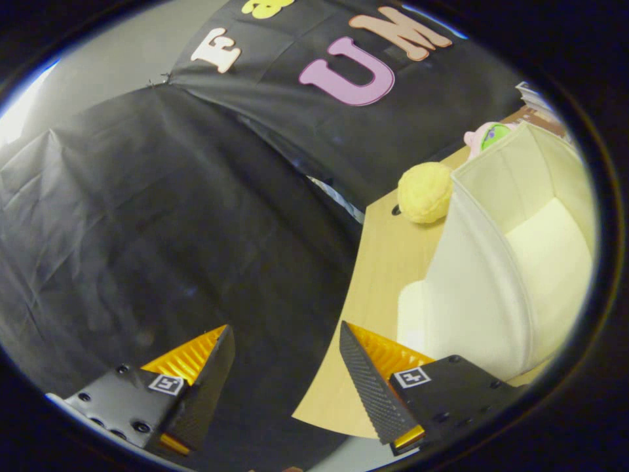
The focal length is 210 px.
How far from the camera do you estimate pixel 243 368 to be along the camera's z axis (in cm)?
43.4

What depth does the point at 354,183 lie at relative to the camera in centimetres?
91.8

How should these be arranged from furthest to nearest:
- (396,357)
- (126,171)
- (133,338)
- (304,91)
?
(304,91) > (126,171) > (133,338) > (396,357)

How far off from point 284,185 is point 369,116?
1.513 ft

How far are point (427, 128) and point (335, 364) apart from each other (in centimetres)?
90.9

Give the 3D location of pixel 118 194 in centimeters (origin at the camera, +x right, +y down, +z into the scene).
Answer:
(-55.6, -15.0, 41.4)

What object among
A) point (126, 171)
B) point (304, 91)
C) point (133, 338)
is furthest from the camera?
point (304, 91)

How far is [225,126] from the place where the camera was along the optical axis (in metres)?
0.723

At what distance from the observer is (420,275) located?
40.1 centimetres

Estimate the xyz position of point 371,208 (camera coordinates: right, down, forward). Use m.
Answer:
(0.217, -0.117, 0.783)

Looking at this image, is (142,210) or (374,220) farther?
(374,220)

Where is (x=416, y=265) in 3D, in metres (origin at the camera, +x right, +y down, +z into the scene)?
(0.224, 0.071, 0.429)

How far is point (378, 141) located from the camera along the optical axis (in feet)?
2.455

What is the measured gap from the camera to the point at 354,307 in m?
0.487

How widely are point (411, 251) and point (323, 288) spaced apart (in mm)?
355

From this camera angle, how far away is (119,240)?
391 millimetres

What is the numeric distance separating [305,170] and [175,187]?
576 millimetres

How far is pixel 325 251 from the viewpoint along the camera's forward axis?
0.811 metres

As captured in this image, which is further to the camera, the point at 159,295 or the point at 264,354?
the point at 264,354

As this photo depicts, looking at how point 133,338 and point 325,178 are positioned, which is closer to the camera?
point 133,338

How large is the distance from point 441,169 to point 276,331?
0.649 meters

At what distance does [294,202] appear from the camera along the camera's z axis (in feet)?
2.627

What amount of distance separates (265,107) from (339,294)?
91.8 cm
